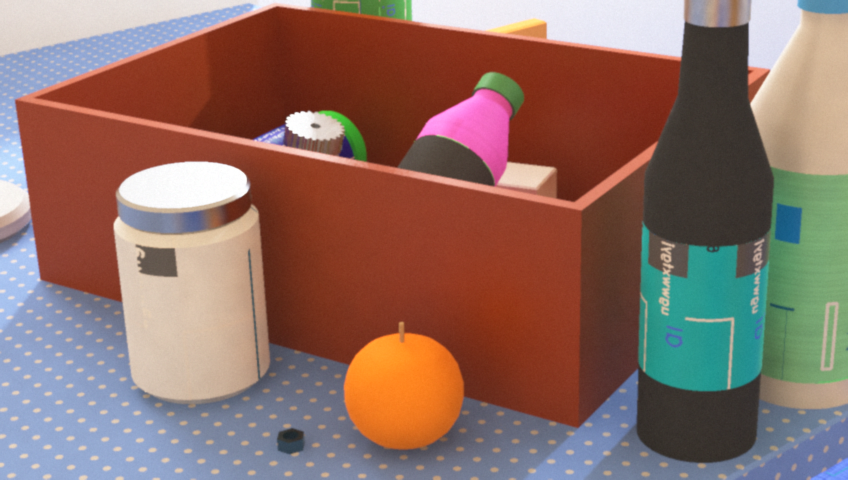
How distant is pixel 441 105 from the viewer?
1048 mm

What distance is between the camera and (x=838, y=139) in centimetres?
71.6

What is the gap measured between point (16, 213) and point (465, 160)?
0.333m

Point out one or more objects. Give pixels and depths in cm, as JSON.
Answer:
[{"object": "nut", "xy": [290, 441], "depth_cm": 74.6}, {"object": "jar", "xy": [192, 282], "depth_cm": 76.3}]

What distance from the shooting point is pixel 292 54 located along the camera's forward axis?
110.4 centimetres

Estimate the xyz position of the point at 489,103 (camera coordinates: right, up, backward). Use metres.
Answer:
(0.040, 0.083, -0.909)

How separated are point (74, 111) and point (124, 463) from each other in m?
0.237

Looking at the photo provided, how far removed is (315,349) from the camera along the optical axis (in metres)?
0.843

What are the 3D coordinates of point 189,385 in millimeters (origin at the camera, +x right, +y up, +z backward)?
(-123, -76, -786)

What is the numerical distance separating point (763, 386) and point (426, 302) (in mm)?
181

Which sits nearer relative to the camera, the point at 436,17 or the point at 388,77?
the point at 388,77

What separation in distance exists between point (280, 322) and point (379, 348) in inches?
5.14

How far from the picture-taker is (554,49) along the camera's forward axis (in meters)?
0.984

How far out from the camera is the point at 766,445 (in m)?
0.743

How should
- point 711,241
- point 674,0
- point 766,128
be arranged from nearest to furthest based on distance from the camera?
point 711,241 → point 766,128 → point 674,0

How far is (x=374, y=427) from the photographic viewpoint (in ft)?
2.384

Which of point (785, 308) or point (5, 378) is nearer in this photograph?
point (785, 308)

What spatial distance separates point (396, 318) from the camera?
80.2 centimetres
